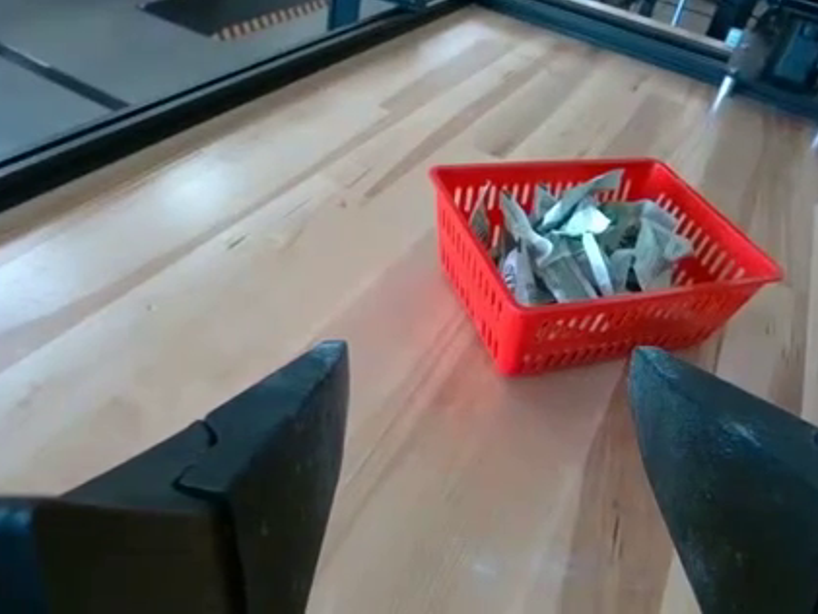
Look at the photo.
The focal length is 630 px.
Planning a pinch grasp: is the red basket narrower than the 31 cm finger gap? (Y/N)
Y.

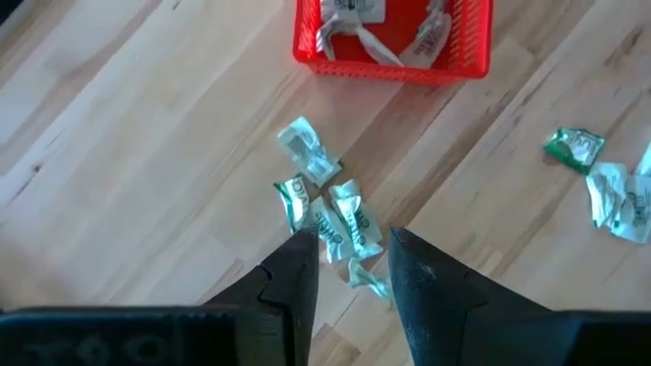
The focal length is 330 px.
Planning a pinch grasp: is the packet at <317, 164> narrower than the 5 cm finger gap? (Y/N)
Y.

